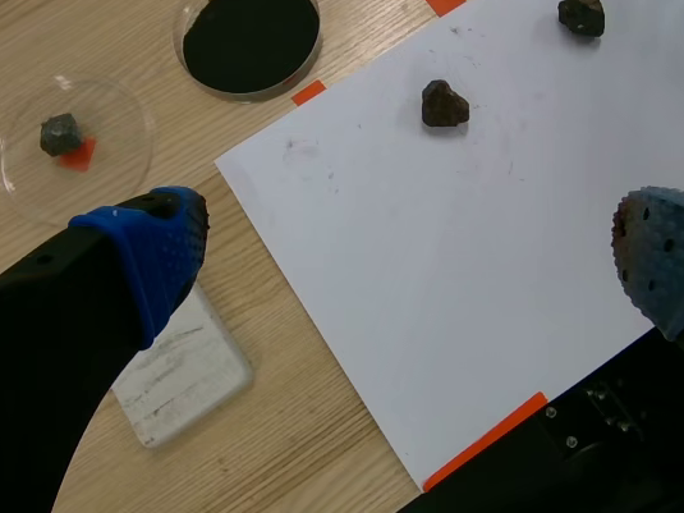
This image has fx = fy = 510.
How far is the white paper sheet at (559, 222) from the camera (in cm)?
28.7
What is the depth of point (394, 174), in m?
0.284
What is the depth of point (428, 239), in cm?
27.5
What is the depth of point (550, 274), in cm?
26.8
